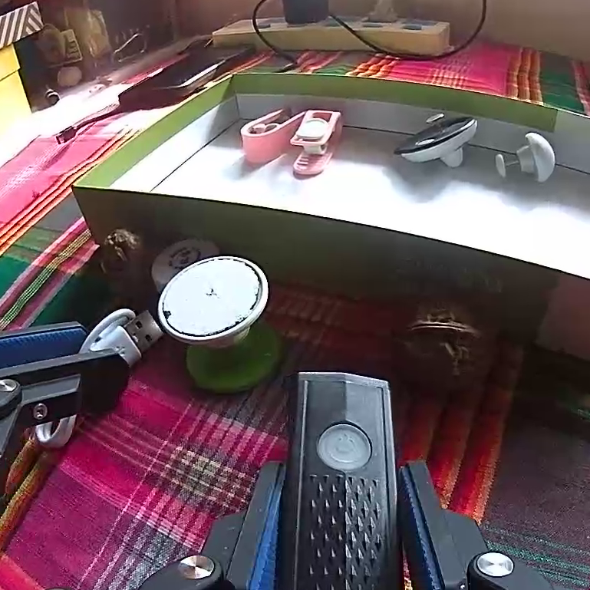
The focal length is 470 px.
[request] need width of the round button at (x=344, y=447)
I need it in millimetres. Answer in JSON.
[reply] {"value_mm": 13}
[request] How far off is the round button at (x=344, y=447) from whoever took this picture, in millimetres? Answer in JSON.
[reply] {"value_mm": 111}
